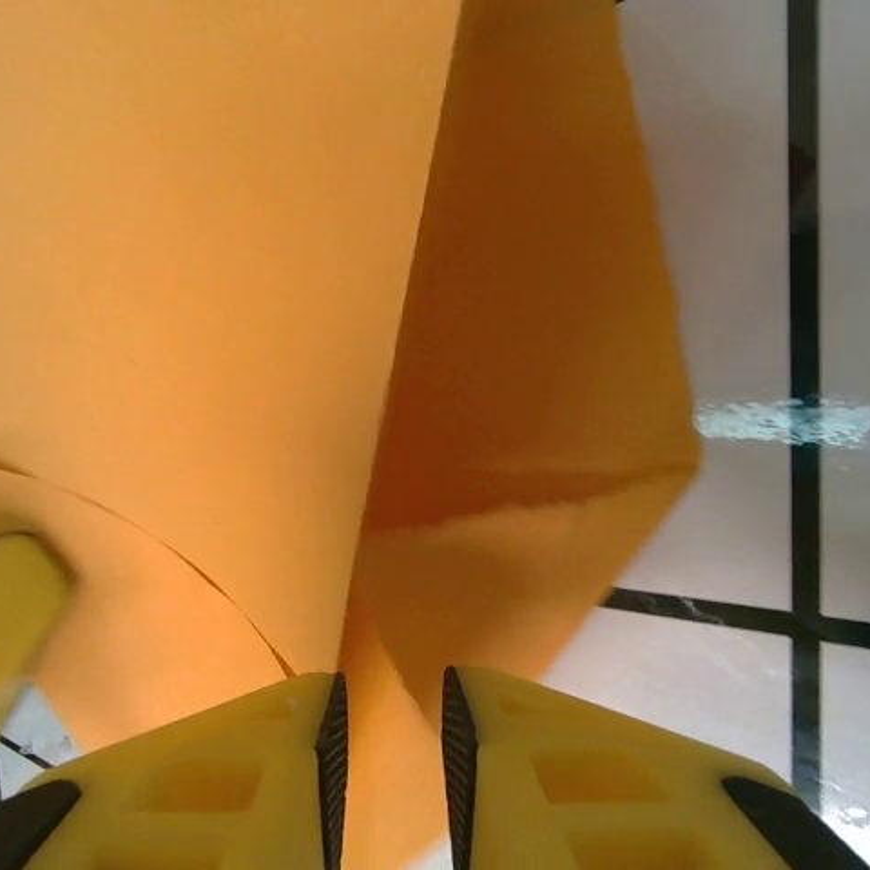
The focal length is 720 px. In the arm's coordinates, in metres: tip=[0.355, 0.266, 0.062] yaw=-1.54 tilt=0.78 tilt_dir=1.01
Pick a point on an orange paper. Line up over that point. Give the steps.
Orange paper: at (281, 309)
Spot straight below the gripper: (550, 622)
Gap right in the picture ≈ -0.019 m
Gap up in the picture ≈ 0.053 m
Picture right, in the arm's axes = (cos(yaw), sin(yaw)) = (cos(-1.54), sin(-1.54)) = (0.031, -1.000)
Picture up, in the arm's axes = (-sin(yaw), cos(yaw)) = (1.000, 0.031)
Move = gap right * picture right + gap up * picture up = -0.019 * (0.031, -1.000) + 0.053 * (1.000, 0.031) = (0.052, 0.021) m
New position = tip + move = (0.355, 0.266) + (0.052, 0.021) = (0.407, 0.287) m
Length of the move = sqrt(0.052^2 + 0.021^2) = 0.056 m
Lined up before moving (within 0.02 m)? 0.056 >= 0.02, so no
